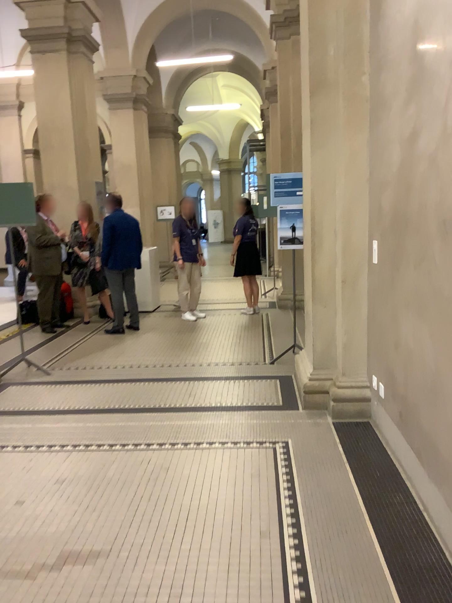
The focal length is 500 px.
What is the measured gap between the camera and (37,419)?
3.67 m

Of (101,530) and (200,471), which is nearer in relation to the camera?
(101,530)

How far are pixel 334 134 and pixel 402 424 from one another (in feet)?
6.18

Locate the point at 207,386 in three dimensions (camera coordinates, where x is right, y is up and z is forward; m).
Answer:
(-0.15, -0.76, 4.18)

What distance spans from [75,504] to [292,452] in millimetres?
1260

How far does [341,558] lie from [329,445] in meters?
1.06

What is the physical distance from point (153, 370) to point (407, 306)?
2.74 metres

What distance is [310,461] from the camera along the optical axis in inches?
114

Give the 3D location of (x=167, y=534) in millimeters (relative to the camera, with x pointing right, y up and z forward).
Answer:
(-261, -1083, 2275)

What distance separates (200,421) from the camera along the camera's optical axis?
3.57 metres

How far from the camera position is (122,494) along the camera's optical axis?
2635 millimetres

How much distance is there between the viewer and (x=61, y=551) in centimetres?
219

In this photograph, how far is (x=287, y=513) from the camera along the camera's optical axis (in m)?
2.39

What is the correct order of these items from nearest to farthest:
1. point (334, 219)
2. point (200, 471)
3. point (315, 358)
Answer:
point (200, 471), point (334, 219), point (315, 358)

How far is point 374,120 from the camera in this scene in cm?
300

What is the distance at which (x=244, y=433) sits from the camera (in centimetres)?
334

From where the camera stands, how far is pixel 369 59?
3006 mm

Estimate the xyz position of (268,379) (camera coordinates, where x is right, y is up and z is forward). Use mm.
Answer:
(365, -709, 4238)

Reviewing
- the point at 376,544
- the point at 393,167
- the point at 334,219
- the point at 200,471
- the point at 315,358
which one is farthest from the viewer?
the point at 315,358

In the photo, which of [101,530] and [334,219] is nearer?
[101,530]

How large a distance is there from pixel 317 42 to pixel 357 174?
0.97m

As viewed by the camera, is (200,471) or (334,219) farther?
(334,219)

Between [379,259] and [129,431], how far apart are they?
1.99 metres
